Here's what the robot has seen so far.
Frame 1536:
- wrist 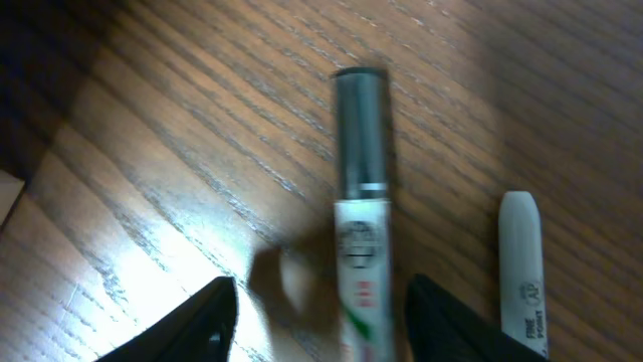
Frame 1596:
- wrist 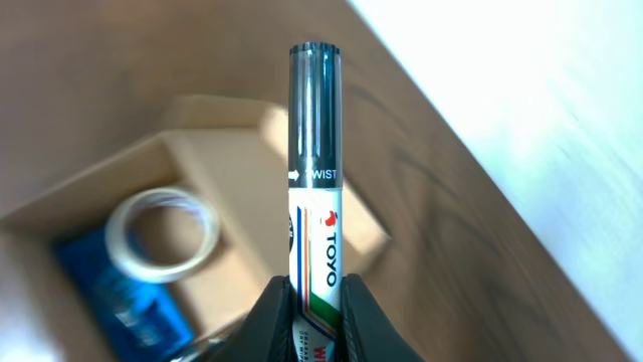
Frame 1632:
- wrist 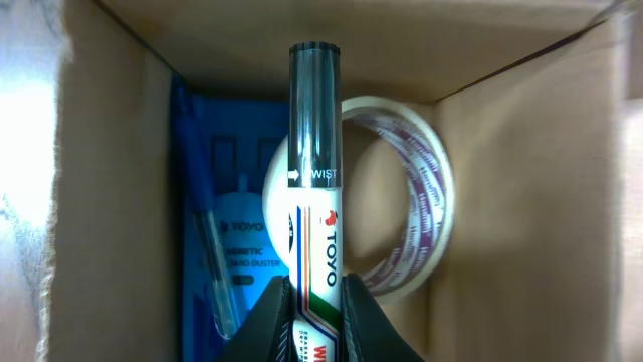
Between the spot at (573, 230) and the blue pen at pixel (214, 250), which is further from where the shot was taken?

The blue pen at pixel (214, 250)

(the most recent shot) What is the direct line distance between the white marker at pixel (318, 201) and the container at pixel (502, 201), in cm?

About 8.4 cm

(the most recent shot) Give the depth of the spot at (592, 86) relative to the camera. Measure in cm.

About 9.3 cm

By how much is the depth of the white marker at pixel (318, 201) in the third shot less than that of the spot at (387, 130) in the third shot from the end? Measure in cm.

2.3 cm

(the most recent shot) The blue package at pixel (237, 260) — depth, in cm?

About 14.5 cm

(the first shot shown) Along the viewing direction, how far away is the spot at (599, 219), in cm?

About 10.1 cm

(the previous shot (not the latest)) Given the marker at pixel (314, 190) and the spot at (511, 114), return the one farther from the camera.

The spot at (511, 114)

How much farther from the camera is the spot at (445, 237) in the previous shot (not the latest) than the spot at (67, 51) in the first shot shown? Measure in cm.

28.9 cm

